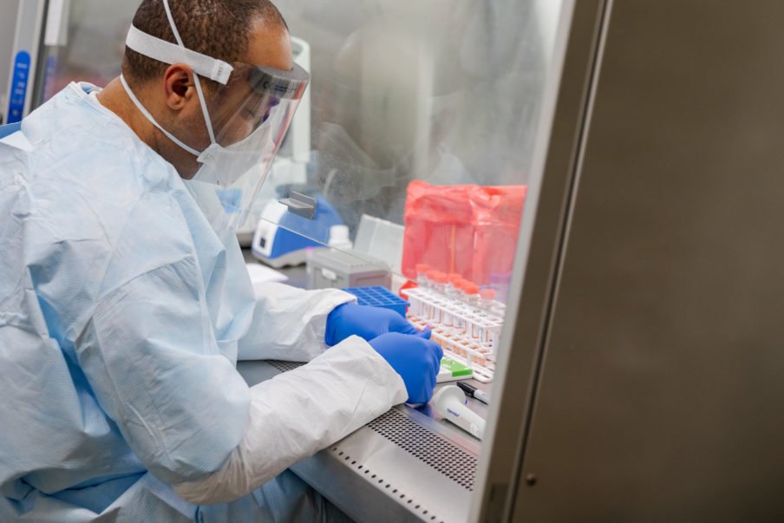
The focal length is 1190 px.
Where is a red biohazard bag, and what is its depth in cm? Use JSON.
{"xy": [462, 230], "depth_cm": 181.1}
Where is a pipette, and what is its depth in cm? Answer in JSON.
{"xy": [458, 410], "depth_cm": 159.0}
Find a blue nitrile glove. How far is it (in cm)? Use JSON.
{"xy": [363, 323], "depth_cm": 176.0}
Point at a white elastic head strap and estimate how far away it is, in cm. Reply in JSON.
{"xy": [178, 56], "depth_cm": 152.7}
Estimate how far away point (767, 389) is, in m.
1.39
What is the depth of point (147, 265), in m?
1.41
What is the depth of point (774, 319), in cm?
136.2
